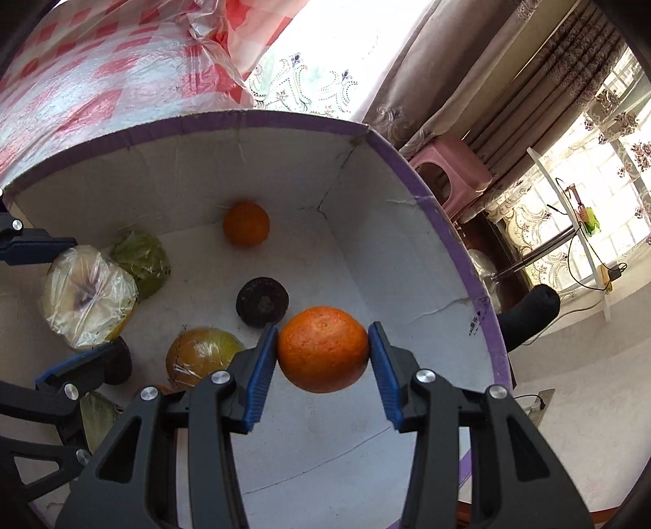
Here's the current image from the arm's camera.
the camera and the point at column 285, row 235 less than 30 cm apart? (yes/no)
Yes.
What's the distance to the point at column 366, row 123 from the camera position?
90.4 cm.
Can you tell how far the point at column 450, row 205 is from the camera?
87.6 cm.
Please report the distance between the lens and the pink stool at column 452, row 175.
80.8 cm.
